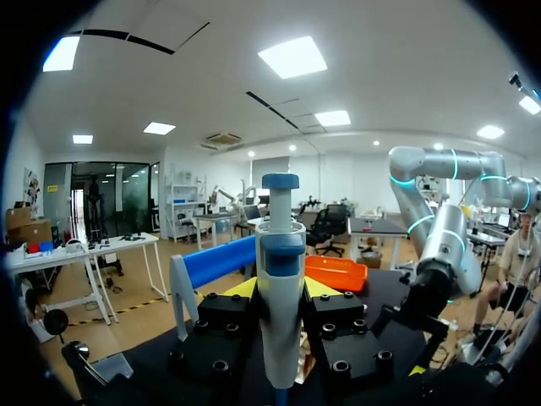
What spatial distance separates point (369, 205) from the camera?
4936 mm

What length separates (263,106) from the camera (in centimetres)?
265.0

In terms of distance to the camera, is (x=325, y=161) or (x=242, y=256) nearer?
(x=242, y=256)

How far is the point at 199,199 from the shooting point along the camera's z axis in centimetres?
495.4

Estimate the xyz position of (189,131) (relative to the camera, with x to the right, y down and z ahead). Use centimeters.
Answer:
(-201.8, -180.6, 342.1)

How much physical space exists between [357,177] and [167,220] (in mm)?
5584

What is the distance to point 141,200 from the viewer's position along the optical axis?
452.2 centimetres

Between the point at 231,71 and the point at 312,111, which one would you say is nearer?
the point at 231,71

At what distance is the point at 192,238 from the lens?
432.6cm

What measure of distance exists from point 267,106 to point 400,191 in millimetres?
2814

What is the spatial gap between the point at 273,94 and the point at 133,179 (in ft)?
16.288

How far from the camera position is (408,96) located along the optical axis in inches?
67.65

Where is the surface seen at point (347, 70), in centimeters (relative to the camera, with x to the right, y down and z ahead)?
(81.9, -167.1, 152.7)

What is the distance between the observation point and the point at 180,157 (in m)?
4.408

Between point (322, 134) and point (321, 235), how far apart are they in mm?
2495

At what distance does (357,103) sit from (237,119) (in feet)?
7.300

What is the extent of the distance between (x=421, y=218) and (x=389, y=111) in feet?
10.063

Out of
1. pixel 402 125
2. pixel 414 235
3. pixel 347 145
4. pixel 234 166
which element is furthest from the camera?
pixel 234 166

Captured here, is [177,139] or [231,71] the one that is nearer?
[231,71]

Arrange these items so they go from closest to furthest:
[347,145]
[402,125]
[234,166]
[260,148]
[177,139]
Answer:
1. [402,125]
2. [177,139]
3. [347,145]
4. [260,148]
5. [234,166]

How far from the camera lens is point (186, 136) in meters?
3.696

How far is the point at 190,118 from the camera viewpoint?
2.792 meters

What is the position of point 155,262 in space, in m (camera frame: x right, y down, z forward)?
(-2.227, 0.926, 2.578)
